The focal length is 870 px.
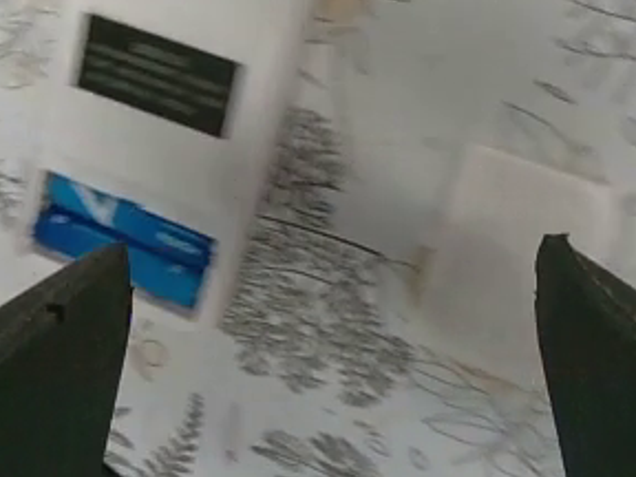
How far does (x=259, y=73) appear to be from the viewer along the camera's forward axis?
17.6 centimetres

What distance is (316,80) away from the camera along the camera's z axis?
0.190m

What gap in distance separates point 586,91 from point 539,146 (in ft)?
0.049

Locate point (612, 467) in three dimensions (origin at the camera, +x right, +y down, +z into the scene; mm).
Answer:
(37, 29, 111)

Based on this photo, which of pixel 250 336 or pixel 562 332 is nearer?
pixel 562 332

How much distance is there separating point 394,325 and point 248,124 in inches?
2.34

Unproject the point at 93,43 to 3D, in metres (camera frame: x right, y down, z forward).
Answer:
(-0.048, -0.042, 0.185)

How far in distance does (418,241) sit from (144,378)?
84 mm

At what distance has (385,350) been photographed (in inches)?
8.16

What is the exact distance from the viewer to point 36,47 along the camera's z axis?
0.208 metres

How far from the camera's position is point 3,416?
98 millimetres

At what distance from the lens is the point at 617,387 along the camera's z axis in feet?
0.354

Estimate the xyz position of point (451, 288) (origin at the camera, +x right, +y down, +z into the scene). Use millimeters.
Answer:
(30, 11, 197)

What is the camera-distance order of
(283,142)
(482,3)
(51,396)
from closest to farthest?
(51,396) → (482,3) → (283,142)

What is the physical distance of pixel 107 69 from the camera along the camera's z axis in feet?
0.610

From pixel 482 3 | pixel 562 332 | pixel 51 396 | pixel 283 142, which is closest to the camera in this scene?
pixel 51 396

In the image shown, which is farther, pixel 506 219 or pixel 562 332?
pixel 506 219

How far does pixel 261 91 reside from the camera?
0.178 m

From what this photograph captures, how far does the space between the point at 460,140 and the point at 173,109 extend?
0.203 feet

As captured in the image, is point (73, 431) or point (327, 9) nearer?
point (73, 431)

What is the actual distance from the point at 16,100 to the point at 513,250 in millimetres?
126

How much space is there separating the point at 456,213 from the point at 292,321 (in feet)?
0.161

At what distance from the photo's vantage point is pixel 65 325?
11.7 centimetres
